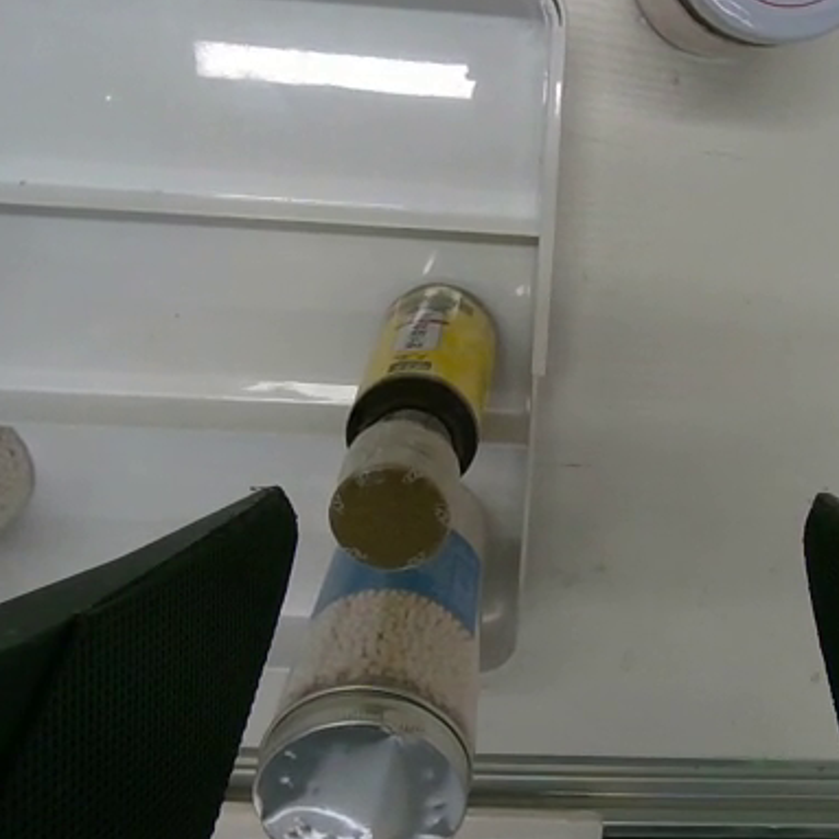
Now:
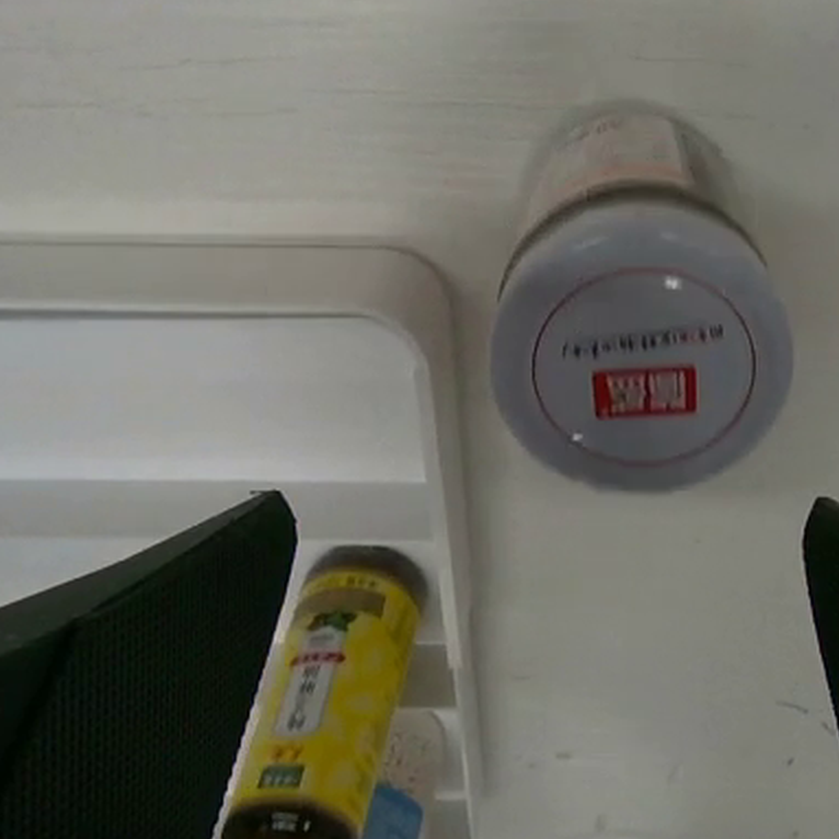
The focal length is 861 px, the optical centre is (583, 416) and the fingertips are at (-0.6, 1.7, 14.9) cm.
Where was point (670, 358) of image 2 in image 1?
out of view
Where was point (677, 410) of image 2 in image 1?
out of view
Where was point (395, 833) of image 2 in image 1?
[461, 561]
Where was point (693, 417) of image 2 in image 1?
out of view
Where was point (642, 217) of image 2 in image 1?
out of view
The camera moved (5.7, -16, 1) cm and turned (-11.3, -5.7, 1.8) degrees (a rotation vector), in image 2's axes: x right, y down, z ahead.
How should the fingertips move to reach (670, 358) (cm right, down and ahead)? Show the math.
In image 1: out of view, so can't triangulate
Estimated depth ≈ 16.8 cm
Right of the camera = (x − centre x) × depth / focal length = (670 − 583) × 16.8 / 861 = 1.7 cm
Down from the camera = (y − centre y) × depth / focal length = (358 − 416) × 16.8 / 861 = -1.1 cm
Offset = (right, down, depth) − fingertips = (1.7, -1.1, 16.8) − (-0.6, 1.7, 14.9) = (2.3, -2.8, 1.9) cm
Between the fingers? no
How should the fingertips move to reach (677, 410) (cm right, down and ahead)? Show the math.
In image 1: out of view, so can't triangulate
Estimated depth ≈ 17.4 cm
Right of the camera = (x − centre x) × depth / focal length = (677 − 583) × 17.4 / 861 = 1.9 cm
Down from the camera = (y − centre y) × depth / focal length = (410 − 416) × 17.4 / 861 = -0.1 cm
Offset = (right, down, depth) − fingertips = (1.9, -0.1, 17.4) − (-0.6, 1.7, 14.9) = (2.5, -1.8, 2.5) cm
Between the fingers? no
